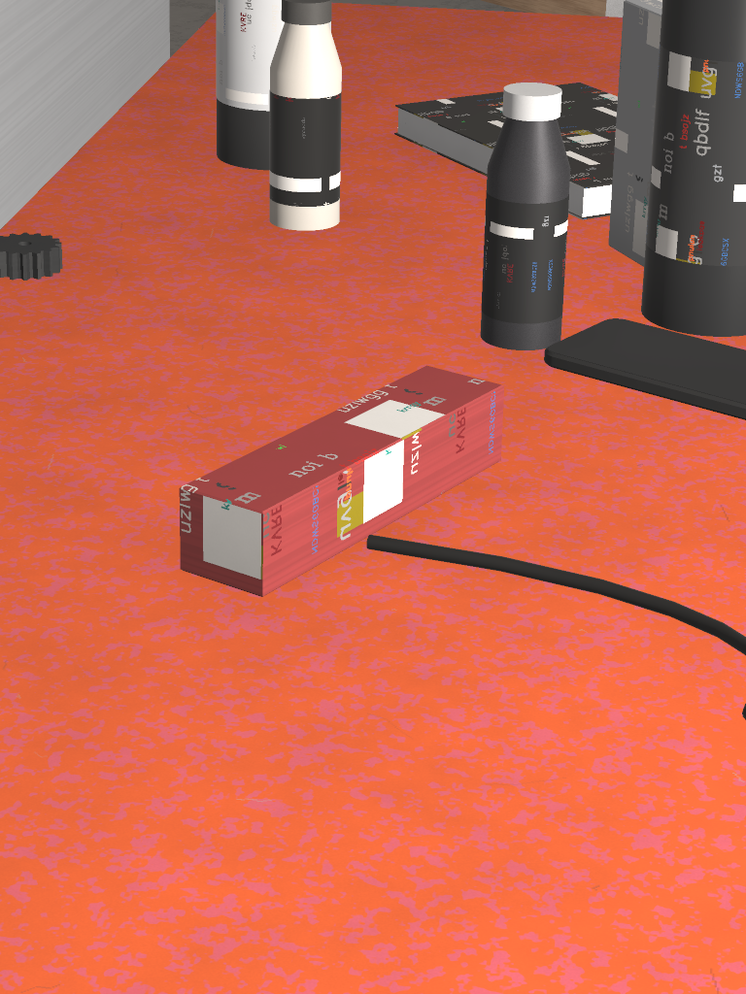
Which would the camera see as farther away: the surface at (x=337, y=922) or the gear near (x=29, y=256)?

The gear near (x=29, y=256)

How much more distant than the box near (x=338, y=480) is the bottle near (x=305, y=120)?

1.4 feet

Which is at a greater distance from the camera, the surface at (x=478, y=215) or the surface at (x=484, y=278)?

The surface at (x=478, y=215)

Is it the surface at (x=460, y=102) or the surface at (x=685, y=291) that's farther from the camera?

The surface at (x=460, y=102)

From this vantage point, how far off is the surface at (x=391, y=134)?

5.4 feet

